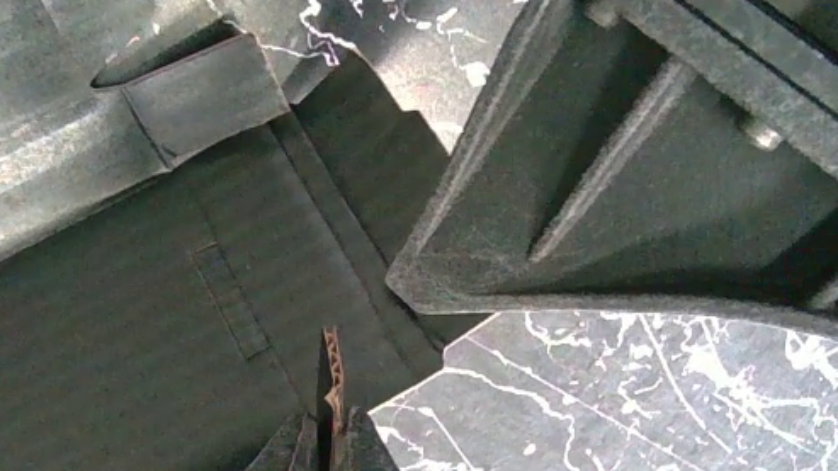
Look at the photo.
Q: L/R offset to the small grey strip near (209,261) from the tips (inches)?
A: left by 1.2 inches
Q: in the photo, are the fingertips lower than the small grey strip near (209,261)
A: yes
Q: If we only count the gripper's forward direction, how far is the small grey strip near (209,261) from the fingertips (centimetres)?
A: approximately 4.9 centimetres
